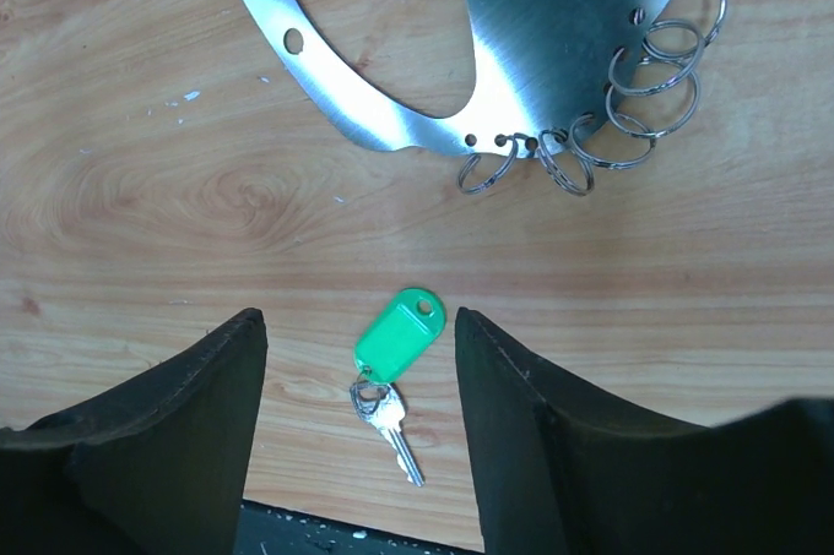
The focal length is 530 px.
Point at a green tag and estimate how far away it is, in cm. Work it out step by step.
Pixel: (407, 325)
Endpoints: (379, 315), (419, 354)
Span in the image = sqrt((419 - 379)**2 + (354 - 315)**2) = 56 px
Real span ~ 2.2 cm
Depth = focal length * real span / span in the image = 530 * 2.2 / 56 = 20.8 cm
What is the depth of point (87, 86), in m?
0.24
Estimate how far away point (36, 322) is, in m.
0.33
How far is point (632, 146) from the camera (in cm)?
15.3
